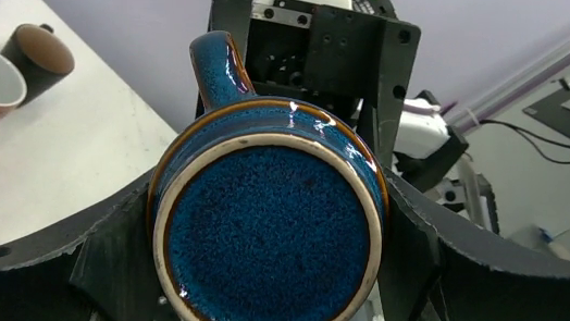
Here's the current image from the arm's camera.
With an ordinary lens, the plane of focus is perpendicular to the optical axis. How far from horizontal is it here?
Around 70 degrees.
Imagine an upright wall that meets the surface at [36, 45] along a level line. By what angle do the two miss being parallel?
Around 87 degrees.
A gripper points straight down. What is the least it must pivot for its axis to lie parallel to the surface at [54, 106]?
Around 90 degrees.
